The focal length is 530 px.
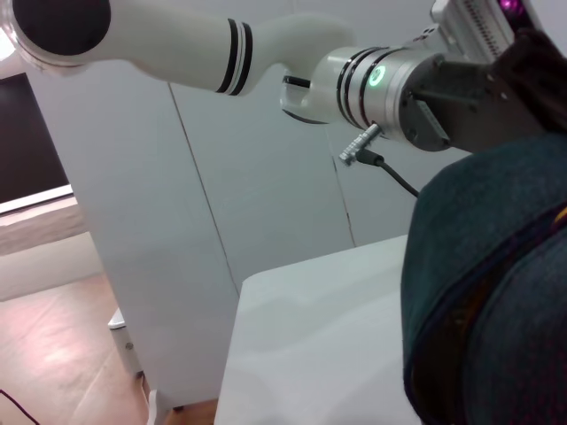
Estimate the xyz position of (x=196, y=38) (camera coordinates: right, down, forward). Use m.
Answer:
(-0.067, -0.128, 0.392)

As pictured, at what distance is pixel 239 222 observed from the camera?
5.009 ft

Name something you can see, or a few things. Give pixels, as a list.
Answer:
- bag (477, 283)

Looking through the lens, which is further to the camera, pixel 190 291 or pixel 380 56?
pixel 190 291

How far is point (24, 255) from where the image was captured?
3991 mm

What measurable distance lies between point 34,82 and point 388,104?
1.381 m

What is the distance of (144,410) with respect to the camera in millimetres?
1830

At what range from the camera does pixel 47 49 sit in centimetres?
35.8

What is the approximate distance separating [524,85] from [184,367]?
1606 millimetres

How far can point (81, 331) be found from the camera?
2.613 metres

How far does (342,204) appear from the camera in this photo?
147.3 centimetres

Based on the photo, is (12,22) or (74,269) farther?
(74,269)

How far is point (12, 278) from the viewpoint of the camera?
3540 mm

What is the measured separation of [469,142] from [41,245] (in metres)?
4.256

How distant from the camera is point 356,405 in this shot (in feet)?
1.270

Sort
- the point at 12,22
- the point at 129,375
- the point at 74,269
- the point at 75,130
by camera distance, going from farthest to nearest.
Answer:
1. the point at 74,269
2. the point at 129,375
3. the point at 75,130
4. the point at 12,22

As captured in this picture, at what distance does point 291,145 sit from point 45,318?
211.3cm

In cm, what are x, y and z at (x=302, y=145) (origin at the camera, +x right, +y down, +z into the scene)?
(3.5, -18.6, 143.5)
